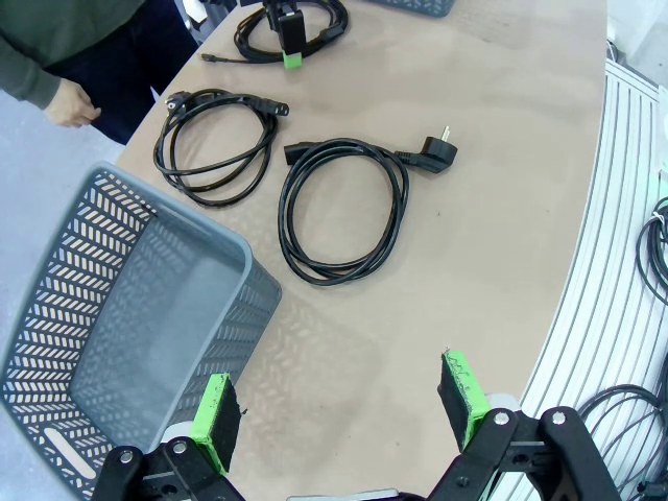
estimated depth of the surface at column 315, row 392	36.8 cm
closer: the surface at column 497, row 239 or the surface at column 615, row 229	The surface at column 497, row 239
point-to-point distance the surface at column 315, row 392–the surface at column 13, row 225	207.1 cm
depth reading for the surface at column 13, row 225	150.4 cm
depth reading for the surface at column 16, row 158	163.4 cm
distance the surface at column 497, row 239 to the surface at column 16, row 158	249.3 cm
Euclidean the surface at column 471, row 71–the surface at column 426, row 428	43.7 cm
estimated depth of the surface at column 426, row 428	34.5 cm
